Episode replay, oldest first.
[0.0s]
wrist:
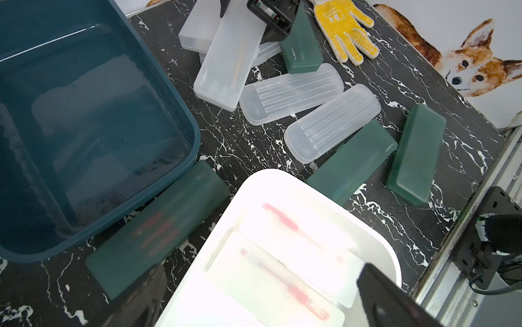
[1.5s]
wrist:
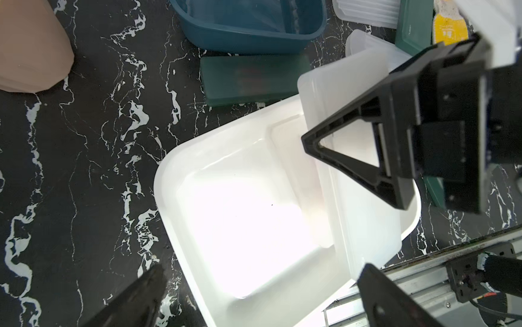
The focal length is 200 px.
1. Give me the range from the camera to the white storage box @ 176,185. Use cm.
28.6 centimeters
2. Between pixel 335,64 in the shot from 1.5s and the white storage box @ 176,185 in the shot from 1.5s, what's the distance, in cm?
24.3 centimeters
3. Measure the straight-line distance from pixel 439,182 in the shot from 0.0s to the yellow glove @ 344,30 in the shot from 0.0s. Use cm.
38.1 centimeters
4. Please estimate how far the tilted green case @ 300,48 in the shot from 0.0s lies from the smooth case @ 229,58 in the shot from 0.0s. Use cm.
16.2 centimeters
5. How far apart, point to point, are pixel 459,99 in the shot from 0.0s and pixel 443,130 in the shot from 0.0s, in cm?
14.5 centimeters
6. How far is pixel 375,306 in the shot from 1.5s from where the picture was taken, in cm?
8.8 centimeters
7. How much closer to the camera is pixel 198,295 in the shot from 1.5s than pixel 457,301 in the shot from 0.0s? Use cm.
12.8 centimeters
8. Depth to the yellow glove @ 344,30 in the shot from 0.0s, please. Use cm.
47.4 centimeters
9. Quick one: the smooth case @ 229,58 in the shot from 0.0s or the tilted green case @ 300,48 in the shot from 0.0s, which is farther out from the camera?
the tilted green case
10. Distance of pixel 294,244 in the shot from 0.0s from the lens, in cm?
30.8 centimeters
